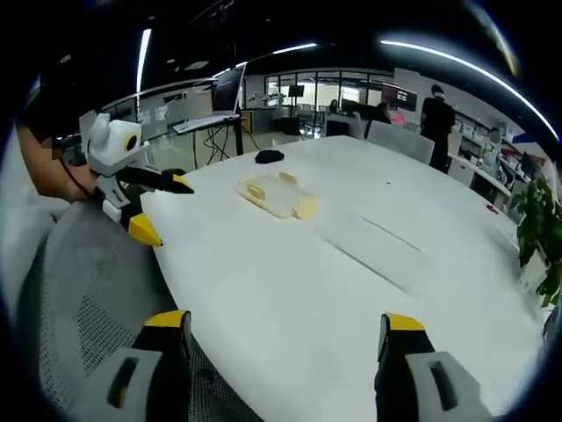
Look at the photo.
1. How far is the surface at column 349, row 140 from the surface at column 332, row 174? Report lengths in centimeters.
58.6
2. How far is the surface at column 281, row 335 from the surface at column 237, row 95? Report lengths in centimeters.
82.0
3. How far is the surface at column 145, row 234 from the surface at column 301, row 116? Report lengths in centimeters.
514.4
